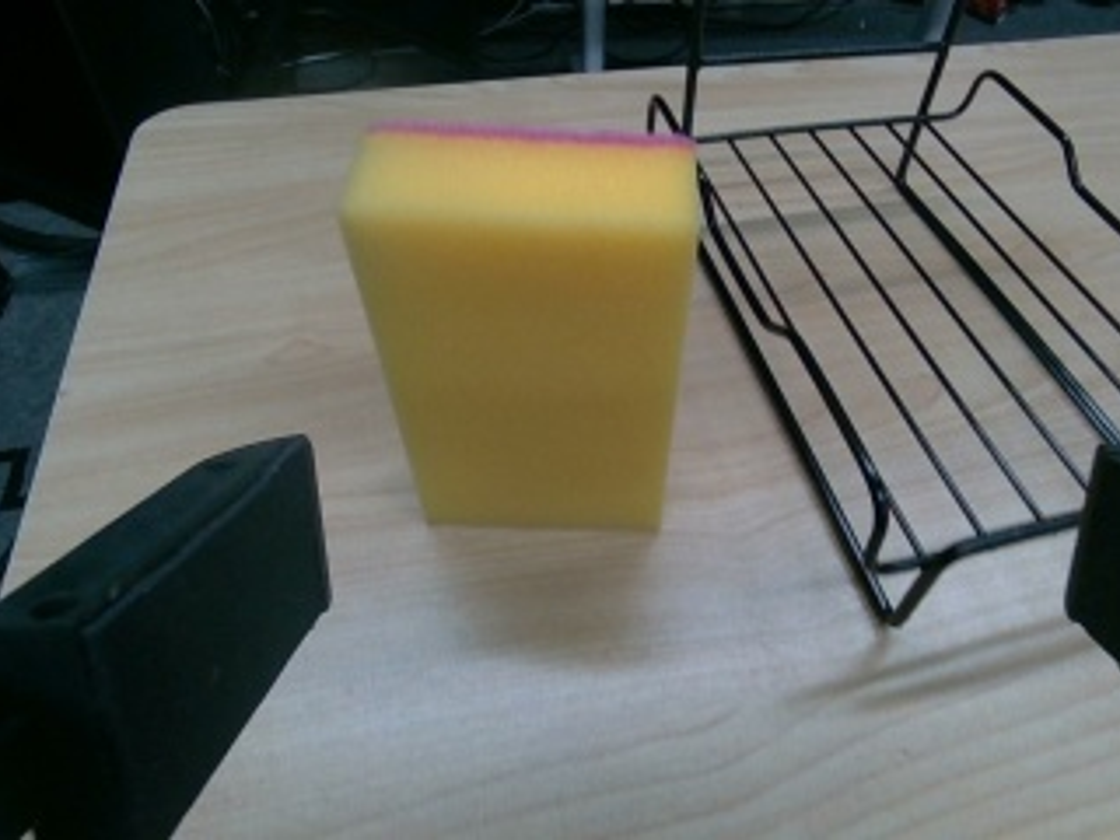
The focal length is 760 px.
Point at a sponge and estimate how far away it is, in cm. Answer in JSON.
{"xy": [519, 232], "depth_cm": 14.4}
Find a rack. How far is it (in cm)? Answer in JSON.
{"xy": [967, 355], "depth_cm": 27.8}
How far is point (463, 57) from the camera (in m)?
1.41
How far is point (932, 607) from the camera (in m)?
0.21
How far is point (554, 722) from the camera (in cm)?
18.8
